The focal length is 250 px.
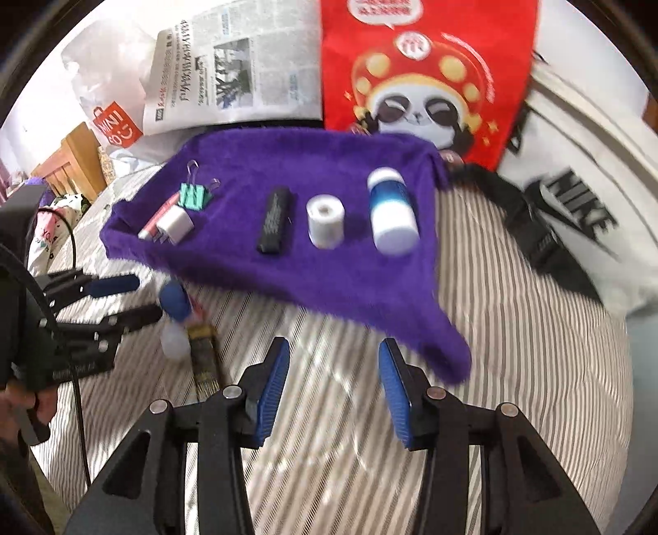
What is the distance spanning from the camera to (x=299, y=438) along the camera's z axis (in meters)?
0.136

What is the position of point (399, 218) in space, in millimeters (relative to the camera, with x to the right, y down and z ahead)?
(49, -46, 181)

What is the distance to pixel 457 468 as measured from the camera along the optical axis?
4.4 cm

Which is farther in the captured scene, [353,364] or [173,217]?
[173,217]

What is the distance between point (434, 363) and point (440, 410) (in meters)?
0.093

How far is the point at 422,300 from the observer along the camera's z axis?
0.143 meters

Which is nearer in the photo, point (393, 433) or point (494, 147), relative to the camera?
point (393, 433)

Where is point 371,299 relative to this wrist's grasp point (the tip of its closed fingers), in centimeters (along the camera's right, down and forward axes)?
(2.1, -2.5, 1.9)

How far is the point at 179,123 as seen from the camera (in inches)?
10.24

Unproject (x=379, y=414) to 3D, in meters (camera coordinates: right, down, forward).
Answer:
(0.029, 0.086, 0.144)

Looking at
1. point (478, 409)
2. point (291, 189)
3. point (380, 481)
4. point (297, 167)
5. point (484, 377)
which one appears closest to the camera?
point (478, 409)

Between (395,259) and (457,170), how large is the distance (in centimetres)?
15.0

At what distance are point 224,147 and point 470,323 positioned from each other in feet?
1.181

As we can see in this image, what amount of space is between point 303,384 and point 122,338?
179mm

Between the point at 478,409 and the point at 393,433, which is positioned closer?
the point at 478,409

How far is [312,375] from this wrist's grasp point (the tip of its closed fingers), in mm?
44

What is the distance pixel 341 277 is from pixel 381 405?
3.88 inches

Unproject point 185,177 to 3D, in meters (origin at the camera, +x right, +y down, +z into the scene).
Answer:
(-0.201, -0.139, 0.279)

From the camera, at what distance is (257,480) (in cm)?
11.9

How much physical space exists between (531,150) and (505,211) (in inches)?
3.36

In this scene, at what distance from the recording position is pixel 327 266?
20.0 centimetres

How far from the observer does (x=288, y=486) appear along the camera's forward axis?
118mm

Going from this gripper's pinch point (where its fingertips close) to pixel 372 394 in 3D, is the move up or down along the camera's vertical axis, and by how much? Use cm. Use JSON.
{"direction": "down", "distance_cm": 3.8}

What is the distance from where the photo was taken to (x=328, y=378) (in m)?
0.158

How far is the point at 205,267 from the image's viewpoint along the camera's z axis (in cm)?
16.9

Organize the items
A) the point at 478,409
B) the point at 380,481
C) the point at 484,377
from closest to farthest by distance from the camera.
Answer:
the point at 478,409
the point at 380,481
the point at 484,377

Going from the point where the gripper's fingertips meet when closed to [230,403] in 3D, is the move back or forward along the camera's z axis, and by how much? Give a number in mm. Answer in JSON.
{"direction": "back", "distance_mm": 60}
